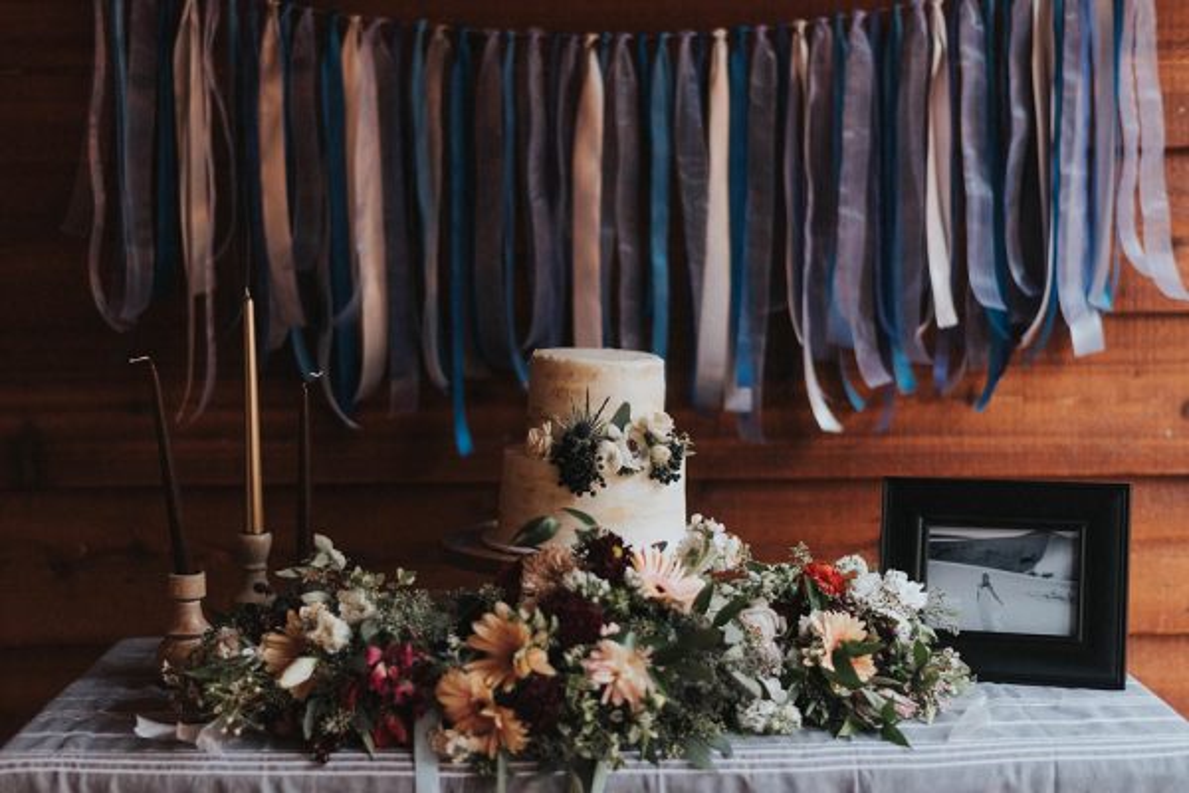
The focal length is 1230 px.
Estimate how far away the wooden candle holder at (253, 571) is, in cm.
112.8
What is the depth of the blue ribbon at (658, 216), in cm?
143.8
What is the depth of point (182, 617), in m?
1.100
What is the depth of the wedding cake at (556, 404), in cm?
111.0
